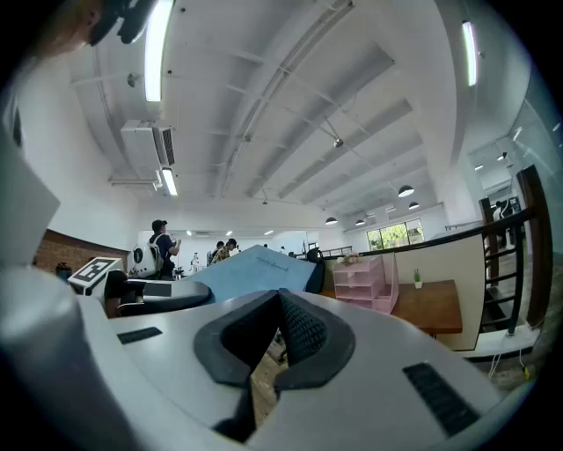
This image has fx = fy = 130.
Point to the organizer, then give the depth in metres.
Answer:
column 364, row 280, 0.63 m
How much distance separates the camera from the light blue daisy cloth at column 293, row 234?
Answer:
Not in the image
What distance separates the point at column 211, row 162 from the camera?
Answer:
Roughly 3.11 m
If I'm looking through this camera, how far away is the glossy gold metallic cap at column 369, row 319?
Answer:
Not in the image
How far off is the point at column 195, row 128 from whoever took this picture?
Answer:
Roughly 2.04 m
